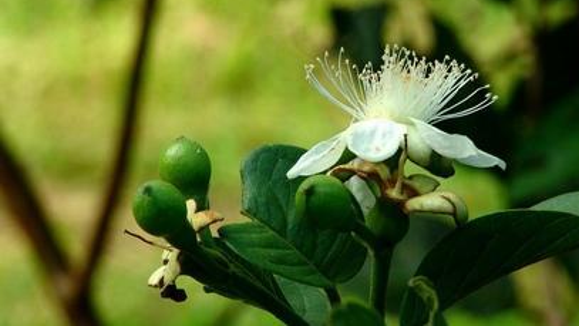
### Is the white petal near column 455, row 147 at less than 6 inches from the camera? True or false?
False

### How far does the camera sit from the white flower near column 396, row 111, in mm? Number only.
348

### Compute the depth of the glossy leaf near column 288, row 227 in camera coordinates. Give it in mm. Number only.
326

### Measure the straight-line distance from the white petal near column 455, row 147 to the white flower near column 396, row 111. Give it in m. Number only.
0.020

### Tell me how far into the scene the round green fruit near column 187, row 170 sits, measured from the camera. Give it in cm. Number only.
32.2

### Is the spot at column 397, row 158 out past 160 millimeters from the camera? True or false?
True

